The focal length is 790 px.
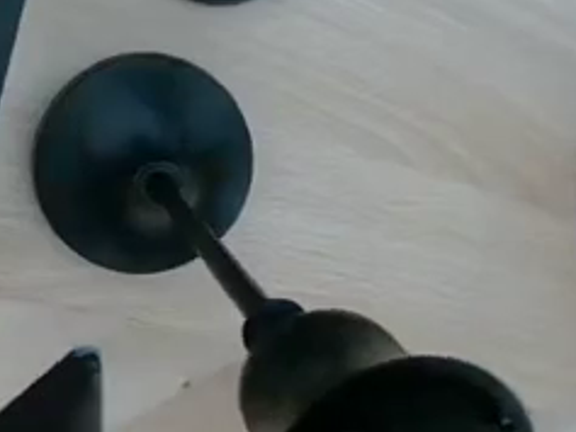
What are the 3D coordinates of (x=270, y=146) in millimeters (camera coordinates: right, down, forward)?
(-7, -23, 270)

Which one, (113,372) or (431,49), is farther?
(113,372)

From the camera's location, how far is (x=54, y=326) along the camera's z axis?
15.11 inches

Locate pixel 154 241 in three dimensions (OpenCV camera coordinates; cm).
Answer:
(-4.1, 0.8, 23.9)

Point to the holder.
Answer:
(147, 163)

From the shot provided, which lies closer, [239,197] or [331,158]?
[239,197]

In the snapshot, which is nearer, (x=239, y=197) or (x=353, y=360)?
(x=353, y=360)

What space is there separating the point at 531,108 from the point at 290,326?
0.754 ft

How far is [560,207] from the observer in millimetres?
331

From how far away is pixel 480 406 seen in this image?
0.300 feet

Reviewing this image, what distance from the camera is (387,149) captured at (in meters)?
0.292

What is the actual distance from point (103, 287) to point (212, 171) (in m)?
0.051

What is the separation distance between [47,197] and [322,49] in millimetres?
107

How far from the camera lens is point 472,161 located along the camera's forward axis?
310 millimetres

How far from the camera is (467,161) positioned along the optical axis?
309mm

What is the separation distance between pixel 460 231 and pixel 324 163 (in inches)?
2.50

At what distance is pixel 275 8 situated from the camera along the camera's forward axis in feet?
0.870

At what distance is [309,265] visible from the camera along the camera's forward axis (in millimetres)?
282
